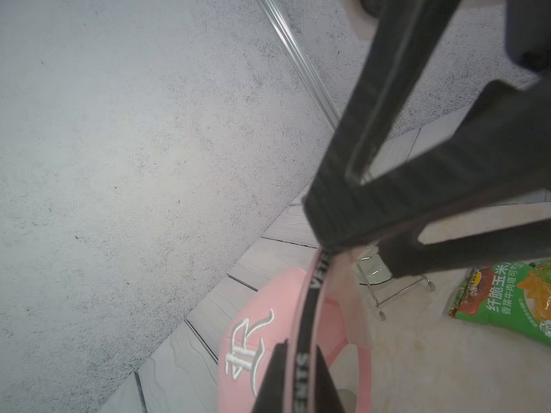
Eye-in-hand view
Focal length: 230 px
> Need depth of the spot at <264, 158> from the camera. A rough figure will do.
25 in
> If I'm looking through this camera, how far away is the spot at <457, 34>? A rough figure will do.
17 in
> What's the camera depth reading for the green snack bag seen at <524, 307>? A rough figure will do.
11 in
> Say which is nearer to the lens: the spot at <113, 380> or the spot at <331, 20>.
the spot at <113, 380>
